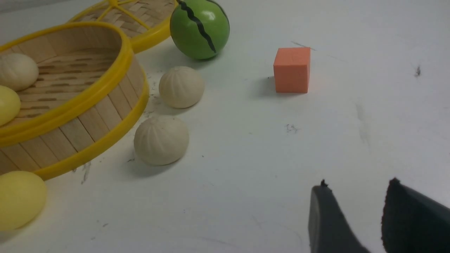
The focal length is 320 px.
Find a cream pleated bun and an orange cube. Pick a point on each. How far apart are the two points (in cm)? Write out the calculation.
Cream pleated bun: at (15, 70), depth: about 38.6 cm
Orange cube: at (292, 70), depth: about 32.4 cm
Difference across the image: about 32.2 cm
Depth difference = 38.6 - 32.4 = 6.2 cm
Total distance = sqrt(difference across the image^2 + depth difference^2) = sqrt(32.2^2 + 6.2^2) = 32.8 cm
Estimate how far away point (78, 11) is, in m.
0.680
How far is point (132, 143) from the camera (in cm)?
33.9
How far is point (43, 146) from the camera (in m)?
0.298
